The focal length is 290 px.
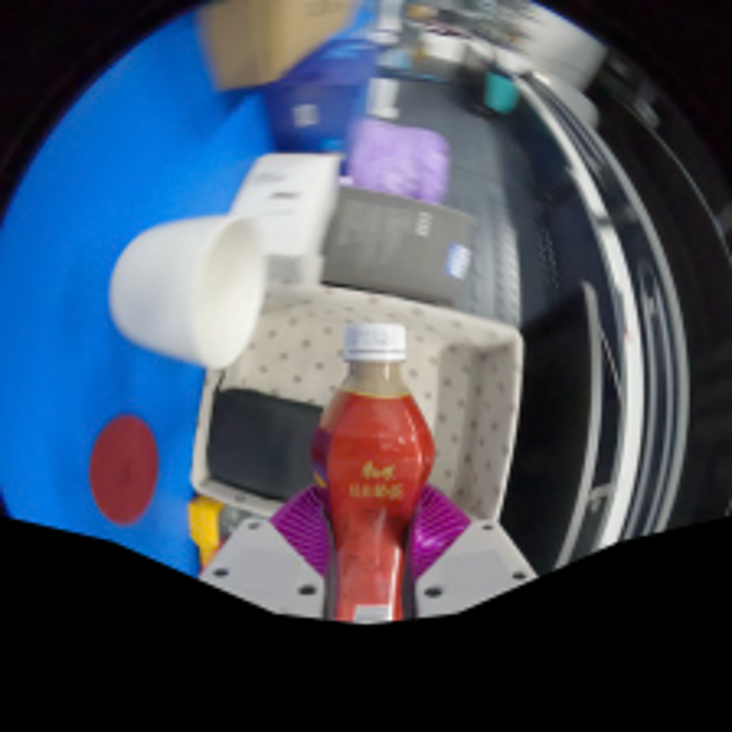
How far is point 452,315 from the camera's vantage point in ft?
1.01

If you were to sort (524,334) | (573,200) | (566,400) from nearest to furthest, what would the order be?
(566,400) → (524,334) → (573,200)

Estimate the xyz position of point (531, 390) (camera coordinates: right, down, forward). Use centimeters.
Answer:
(26.9, 4.3, 41.6)

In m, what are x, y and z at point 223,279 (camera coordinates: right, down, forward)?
(-0.101, -0.060, 0.176)

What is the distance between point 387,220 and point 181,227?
289mm

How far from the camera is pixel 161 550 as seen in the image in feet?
0.56

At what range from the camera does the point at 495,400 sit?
0.33 metres

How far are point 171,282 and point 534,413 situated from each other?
1.549 feet

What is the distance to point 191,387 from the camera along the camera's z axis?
0.25 metres

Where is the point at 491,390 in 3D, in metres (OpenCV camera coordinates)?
(0.160, 0.034, 0.344)

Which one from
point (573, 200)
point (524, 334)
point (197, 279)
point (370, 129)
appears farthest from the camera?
point (573, 200)

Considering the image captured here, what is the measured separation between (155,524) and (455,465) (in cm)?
36.6

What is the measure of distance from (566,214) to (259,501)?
0.96m

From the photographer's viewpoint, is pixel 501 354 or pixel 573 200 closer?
pixel 501 354

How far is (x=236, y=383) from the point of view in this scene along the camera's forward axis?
33.5 centimetres

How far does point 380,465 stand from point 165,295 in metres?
0.12

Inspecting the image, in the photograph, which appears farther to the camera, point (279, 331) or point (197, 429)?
point (279, 331)

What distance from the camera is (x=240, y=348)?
17.1 cm

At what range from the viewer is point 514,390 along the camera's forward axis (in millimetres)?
302

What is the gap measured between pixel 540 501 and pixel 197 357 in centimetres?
42.8

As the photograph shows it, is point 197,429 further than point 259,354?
No

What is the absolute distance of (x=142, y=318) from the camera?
113mm

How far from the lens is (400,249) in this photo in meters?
0.36
